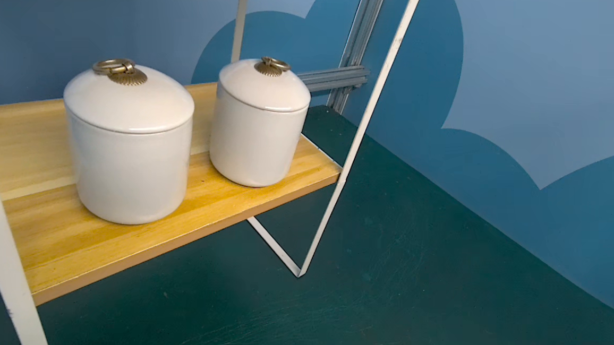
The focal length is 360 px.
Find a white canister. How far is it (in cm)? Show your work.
Location: (128, 106)
Edges: (71, 149), (191, 132)
Apparent span = √((191 − 71)² + (149 − 132)²) = 121 px
Physical span ≈ 7.0 cm
Depth = focal length × physical span ÷ apparent span = 360 × 7.0 ÷ 121 = 20.8 cm
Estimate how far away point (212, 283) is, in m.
0.417
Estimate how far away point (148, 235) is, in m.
0.243
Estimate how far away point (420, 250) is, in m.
0.560
